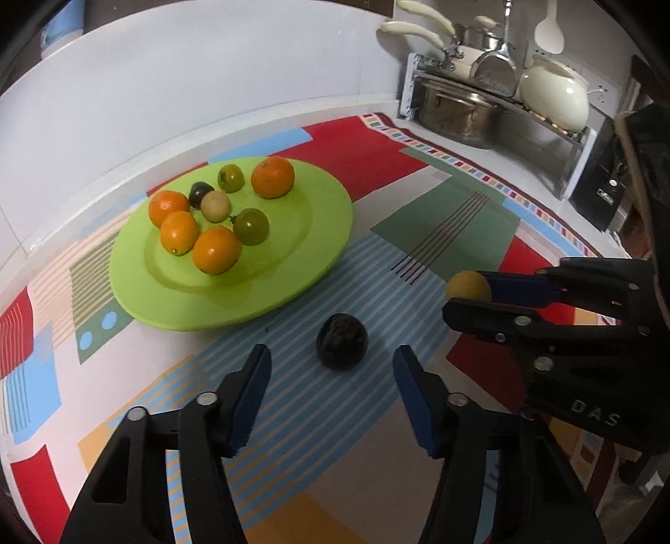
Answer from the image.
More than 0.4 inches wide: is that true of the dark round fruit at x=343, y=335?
Yep

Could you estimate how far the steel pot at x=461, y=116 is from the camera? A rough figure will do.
Roughly 15 inches

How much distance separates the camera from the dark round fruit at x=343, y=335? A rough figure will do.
Roughly 5 inches

